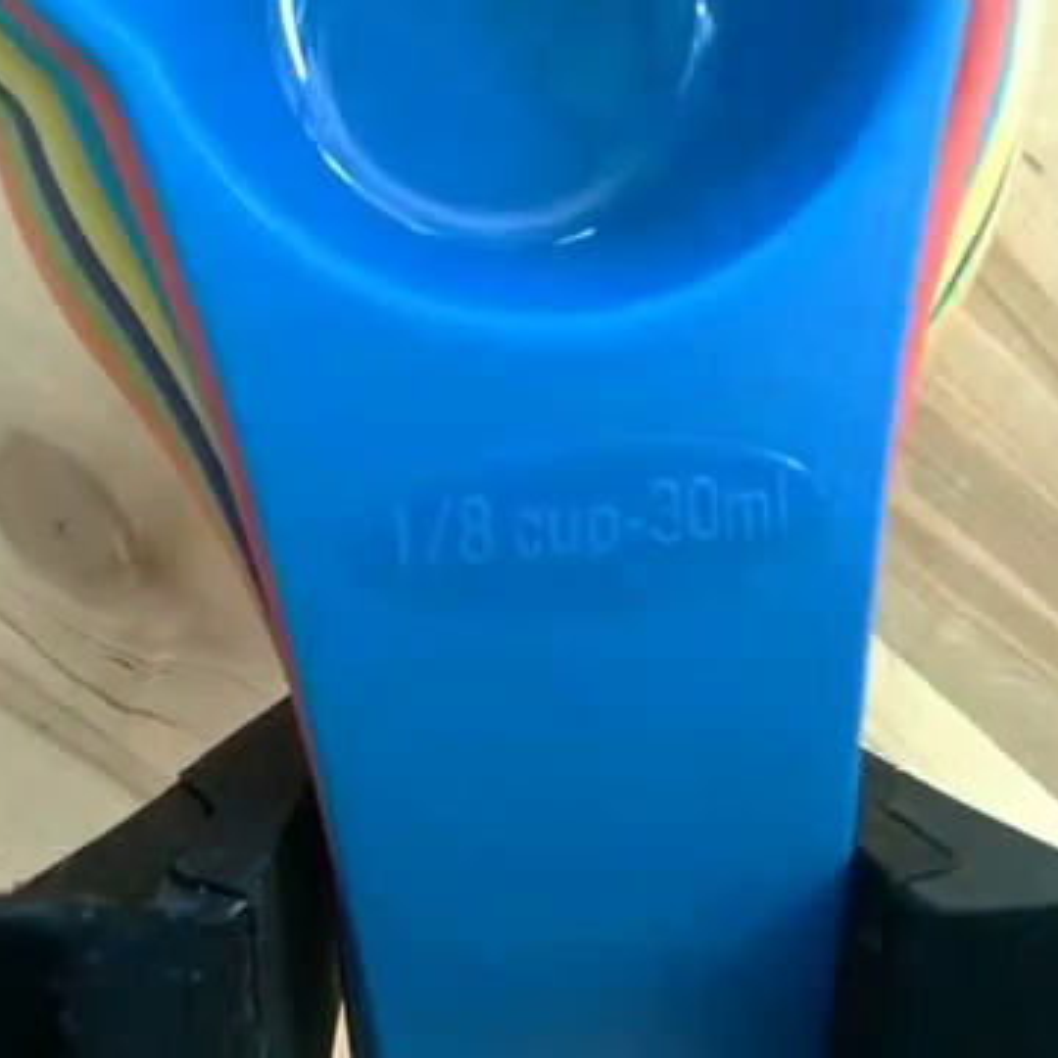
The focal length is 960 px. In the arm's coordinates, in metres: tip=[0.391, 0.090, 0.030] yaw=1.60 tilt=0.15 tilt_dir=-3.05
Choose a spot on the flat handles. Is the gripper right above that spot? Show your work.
Flat handles: pixel (589, 768)
Going straight down, the gripper lands at: (520, 691)
Offset right in the picture: about 0.001 m
Offset up in the picture: about 0.013 m (measured parallel to the ground, though from here the point appears below the landing spot)
Picture right, in the arm's axes = (cos(yaw), sin(yaw)) = (cos(1.60), sin(1.60)) = (-0.029, 1.000)
Picture up, in the arm's axes = (-sin(yaw), cos(yaw)) = (-1.000, -0.029)
Move = offset right * picture right + offset up * picture up = 0.001 * (-0.029, 1.000) + 0.013 * (-1.000, -0.029) = (-0.013, 0.001) m
Goal = tip + move = (0.391, 0.090) + (-0.013, 0.001) = (0.378, 0.091) m
Length of the move = sqrt((-0.013)^2 + 0.001^2) = 0.013 m
Lined up (within 0.02 m)? 0.013 < 0.02, so yes
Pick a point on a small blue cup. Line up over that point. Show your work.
Small blue cup: pixel (574, 351)
Going straight down, the gripper lands at: (520, 691)
Offset right in the picture: about -0.001 m
Offset up in the picture: about 0.040 m
Picture right, in the arm's axes = (cos(yaw), sin(yaw)) = (cos(1.60), sin(1.60)) = (-0.029, 1.000)
Picture up, in the arm's axes = (-sin(yaw), cos(yaw)) = (-1.000, -0.029)
Move = offset right * picture right + offset up * picture up = -0.001 * (-0.029, 1.000) + 0.040 * (-1.000, -0.029) = (-0.040, -0.002) m
Goal = tip + move = (0.391, 0.090) + (-0.040, -0.002) = (0.351, 0.088) m
Length of the move = sqrt((-0.040)^2 + (-0.002)^2) = 0.040 m
Lined up already (within 0.02 m)? 0.040 >= 0.02, so no
